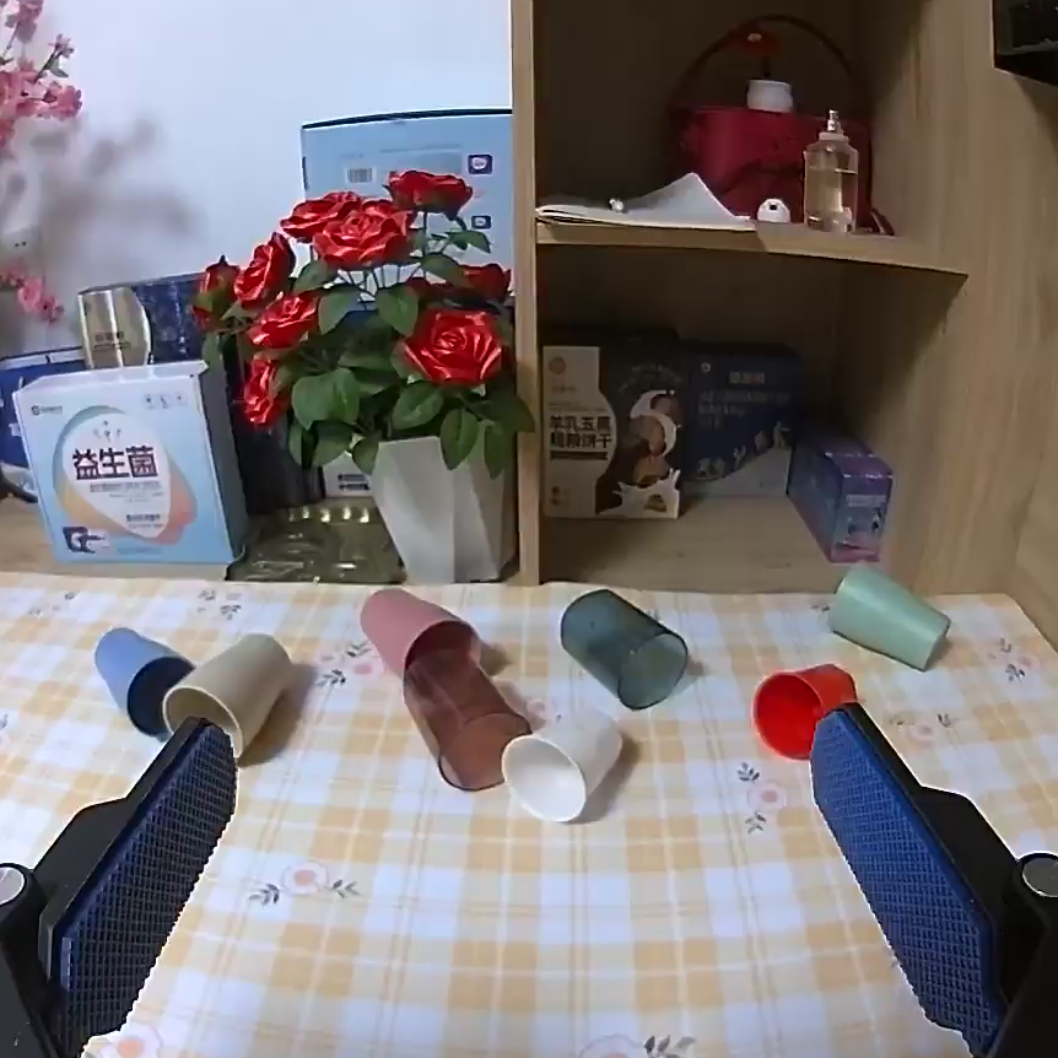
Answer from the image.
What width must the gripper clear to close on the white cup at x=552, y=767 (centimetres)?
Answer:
5.8
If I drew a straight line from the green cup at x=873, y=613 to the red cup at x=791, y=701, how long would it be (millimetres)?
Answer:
146
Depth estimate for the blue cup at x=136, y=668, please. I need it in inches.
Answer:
20.8
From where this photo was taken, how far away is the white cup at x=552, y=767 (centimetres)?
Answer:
48.6
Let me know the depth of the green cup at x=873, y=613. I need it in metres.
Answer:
0.624
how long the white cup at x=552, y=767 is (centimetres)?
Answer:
8.3
